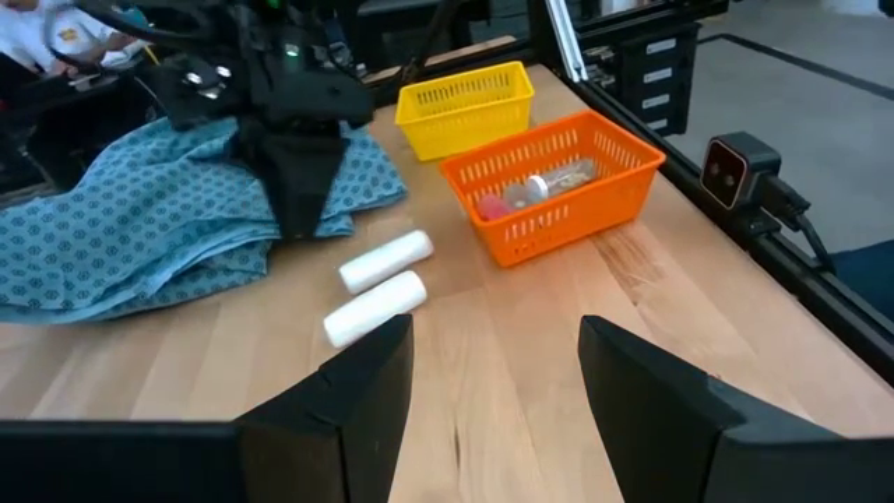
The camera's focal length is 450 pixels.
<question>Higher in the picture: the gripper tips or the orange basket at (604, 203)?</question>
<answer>The orange basket at (604, 203).</answer>
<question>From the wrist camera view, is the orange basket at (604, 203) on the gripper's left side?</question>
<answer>No.</answer>
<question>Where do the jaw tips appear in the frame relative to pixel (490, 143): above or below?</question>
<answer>Below.</answer>
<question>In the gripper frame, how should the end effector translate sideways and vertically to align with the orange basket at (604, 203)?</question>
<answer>Right 11.0 cm; down 2.7 cm.</answer>
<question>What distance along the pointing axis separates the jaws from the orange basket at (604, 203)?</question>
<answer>Approx. 25.5 cm.</answer>
